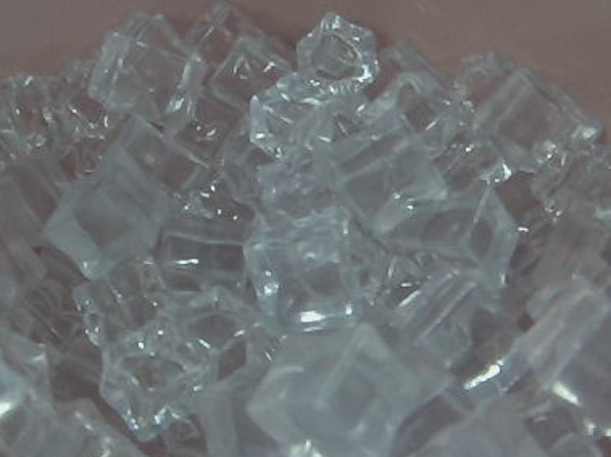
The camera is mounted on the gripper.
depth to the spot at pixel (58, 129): 0.20 m
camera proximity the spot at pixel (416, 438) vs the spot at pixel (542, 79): The spot at pixel (416, 438)
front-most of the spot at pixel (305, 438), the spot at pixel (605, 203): The spot at pixel (305, 438)
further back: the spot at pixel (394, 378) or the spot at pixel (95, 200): The spot at pixel (95, 200)
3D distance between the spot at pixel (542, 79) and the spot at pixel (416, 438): 0.11 m
